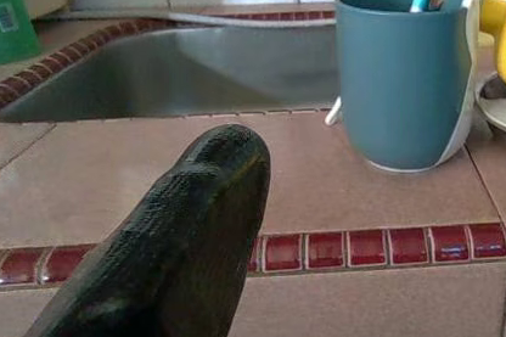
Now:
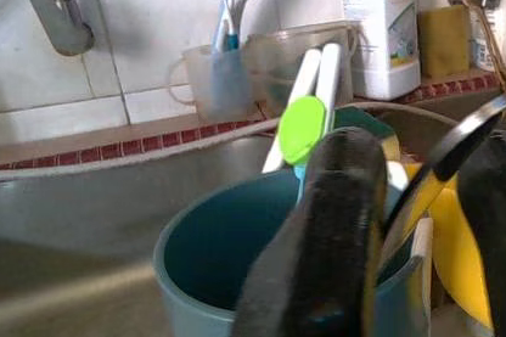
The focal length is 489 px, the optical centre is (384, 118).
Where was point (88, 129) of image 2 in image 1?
[270, 2]
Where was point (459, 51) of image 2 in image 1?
out of view
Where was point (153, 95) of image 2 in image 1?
out of view
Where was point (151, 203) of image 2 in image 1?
[308, 62]
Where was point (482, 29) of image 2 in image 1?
out of view
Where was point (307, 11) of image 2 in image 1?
out of view
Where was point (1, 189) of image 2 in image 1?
[213, 32]
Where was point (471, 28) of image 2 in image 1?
out of view
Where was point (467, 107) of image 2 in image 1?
out of view
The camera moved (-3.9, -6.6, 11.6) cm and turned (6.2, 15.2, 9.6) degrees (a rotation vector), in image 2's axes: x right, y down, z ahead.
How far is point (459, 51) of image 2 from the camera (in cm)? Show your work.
In image 1: out of view, so can't triangulate
Estimated depth ≈ 69.4 cm
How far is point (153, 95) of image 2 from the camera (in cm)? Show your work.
In image 1: out of view, so can't triangulate
Estimated depth ≈ 58.7 cm
